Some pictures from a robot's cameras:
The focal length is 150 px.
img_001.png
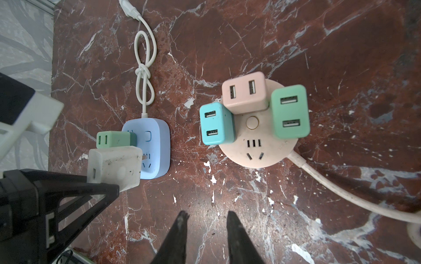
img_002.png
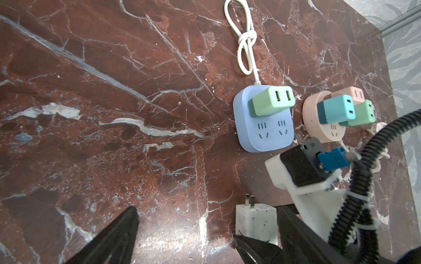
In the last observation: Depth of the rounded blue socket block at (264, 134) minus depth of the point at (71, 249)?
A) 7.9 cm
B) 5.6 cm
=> A
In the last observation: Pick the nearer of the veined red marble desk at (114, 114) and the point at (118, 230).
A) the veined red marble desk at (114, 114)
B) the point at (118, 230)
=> B
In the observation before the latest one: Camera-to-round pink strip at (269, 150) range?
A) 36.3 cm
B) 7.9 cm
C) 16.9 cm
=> C
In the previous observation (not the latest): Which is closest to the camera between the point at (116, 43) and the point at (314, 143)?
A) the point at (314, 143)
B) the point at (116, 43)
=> A
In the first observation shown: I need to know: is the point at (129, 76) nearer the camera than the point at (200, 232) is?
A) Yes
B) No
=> B
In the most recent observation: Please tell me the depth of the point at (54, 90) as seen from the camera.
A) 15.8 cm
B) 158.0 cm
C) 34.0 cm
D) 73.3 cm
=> A
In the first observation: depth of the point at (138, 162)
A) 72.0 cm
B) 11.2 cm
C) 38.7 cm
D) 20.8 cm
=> D
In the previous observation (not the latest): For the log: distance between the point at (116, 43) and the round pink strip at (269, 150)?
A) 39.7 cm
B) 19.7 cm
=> A
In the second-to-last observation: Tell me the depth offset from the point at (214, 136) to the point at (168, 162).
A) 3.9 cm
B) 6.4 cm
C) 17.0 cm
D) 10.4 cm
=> D
